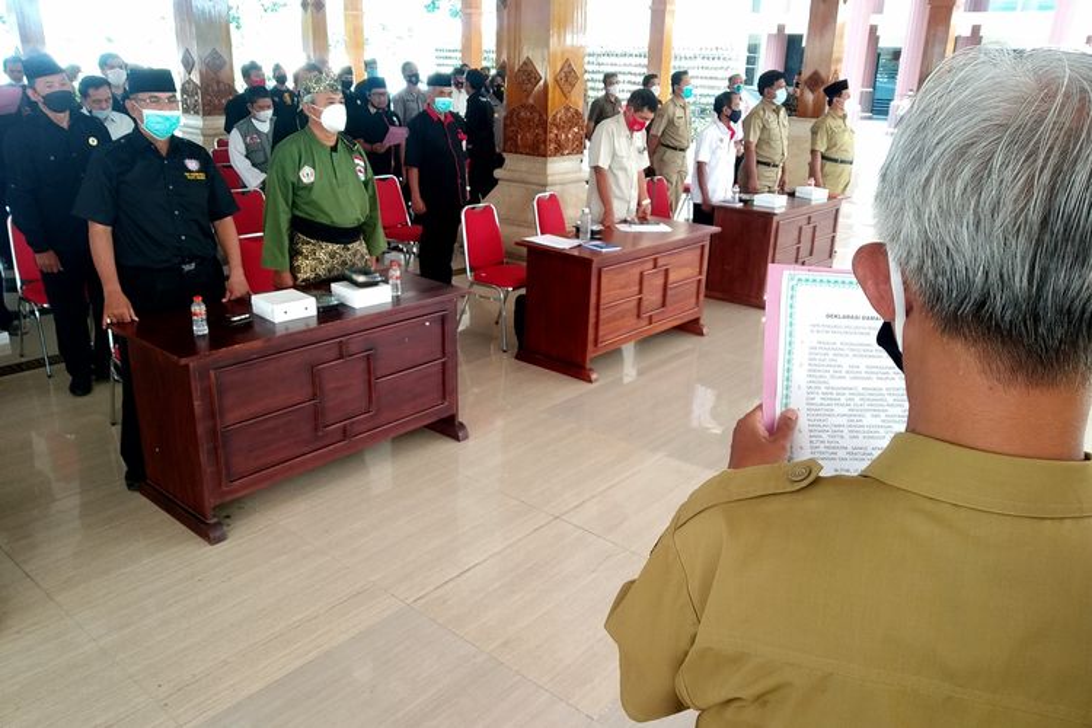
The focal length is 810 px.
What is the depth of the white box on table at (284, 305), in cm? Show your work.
Endpoints: (252, 311), (316, 300)
True size ≈ 25.1 cm
Apparent size = √((316 − 252)² + (311 − 300)²) = 65 px
Depth = focal length × true size / apparent size = 810 × 25.1 / 65 = 312.8 cm
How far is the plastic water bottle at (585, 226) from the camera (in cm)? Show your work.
Endpoints: (586, 206), (585, 241)
True size ≈ 20.7 cm
Apparent size = √((586 − 585)² + (241 − 206)²) = 35 px
Depth = focal length × true size / apparent size = 810 × 20.7 / 35 = 479.1 cm
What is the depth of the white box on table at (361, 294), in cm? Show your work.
Endpoints: (332, 294), (393, 297)
True size ≈ 25.2 cm
Apparent size = √((393 − 332)² + (297 − 294)²) = 61 px
Depth = focal length × true size / apparent size = 810 × 25.2 / 61 = 334.6 cm
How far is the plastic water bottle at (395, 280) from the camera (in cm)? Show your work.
Endpoints: (394, 260), (394, 296)
True size ≈ 15.5 cm
Apparent size = 296 − 260 = 36 px
Depth = focal length × true size / apparent size = 810 × 15.5 / 36 = 348.8 cm
